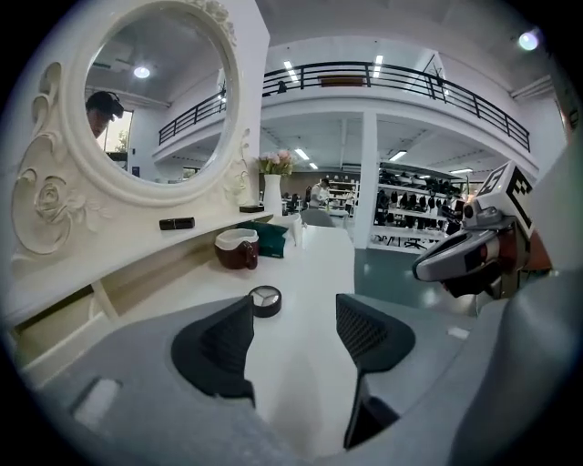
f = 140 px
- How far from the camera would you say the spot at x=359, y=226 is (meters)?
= 2.24
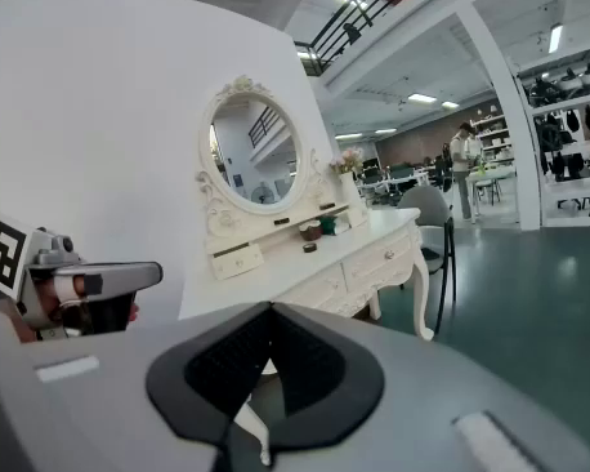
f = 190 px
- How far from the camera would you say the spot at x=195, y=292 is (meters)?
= 0.57
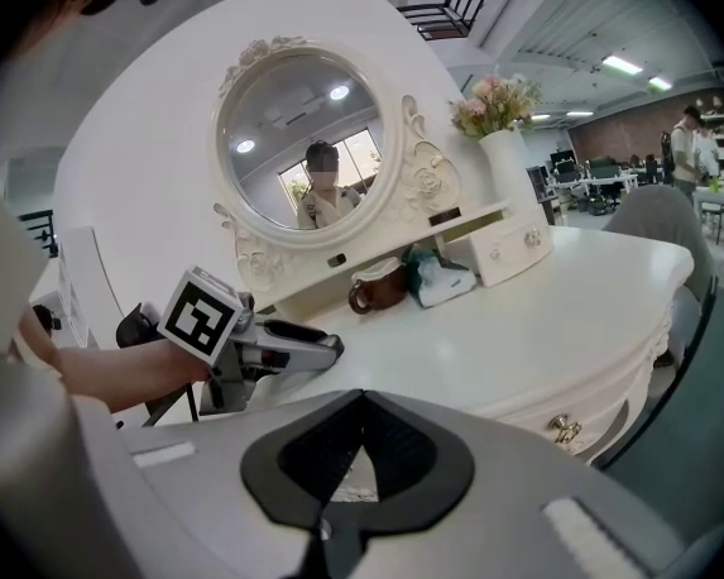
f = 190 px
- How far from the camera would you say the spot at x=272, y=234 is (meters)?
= 0.48
